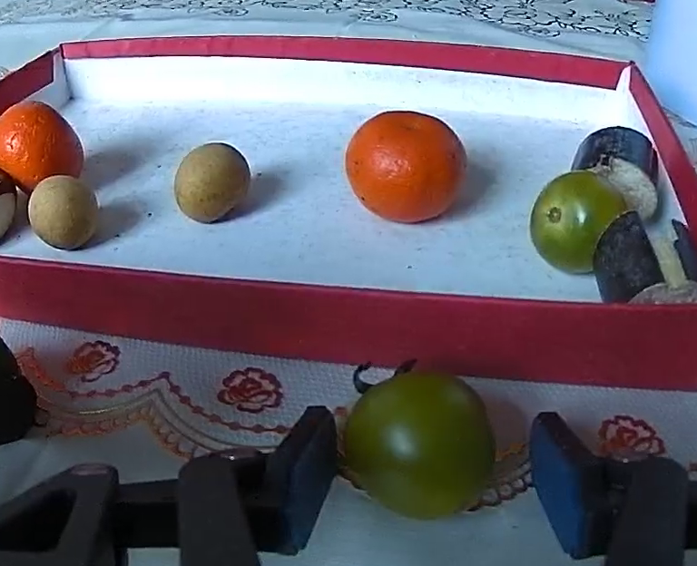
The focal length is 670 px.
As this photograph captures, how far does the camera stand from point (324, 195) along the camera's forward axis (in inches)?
10.48

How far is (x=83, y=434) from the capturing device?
0.176 meters

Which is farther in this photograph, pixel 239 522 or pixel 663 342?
pixel 663 342

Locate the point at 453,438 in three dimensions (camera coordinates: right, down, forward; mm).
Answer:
(20, 30, 126)

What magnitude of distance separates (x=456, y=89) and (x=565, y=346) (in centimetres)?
18.5

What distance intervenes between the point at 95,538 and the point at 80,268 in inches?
4.88

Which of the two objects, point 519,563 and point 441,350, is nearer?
point 519,563

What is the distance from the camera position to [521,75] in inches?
12.26

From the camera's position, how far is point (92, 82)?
354 millimetres

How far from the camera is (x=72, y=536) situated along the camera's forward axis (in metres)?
0.071

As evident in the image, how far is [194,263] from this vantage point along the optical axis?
235 millimetres

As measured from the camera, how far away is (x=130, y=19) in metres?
0.502

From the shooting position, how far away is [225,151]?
247 millimetres

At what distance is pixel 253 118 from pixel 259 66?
0.031 metres

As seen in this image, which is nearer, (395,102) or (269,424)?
(269,424)

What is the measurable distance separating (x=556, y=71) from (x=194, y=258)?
7.68 inches

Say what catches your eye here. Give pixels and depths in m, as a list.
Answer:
- green tomato (421, 455): 0.125 m

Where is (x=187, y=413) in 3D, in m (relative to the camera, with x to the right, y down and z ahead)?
(-0.045, 0.036, 0.181)
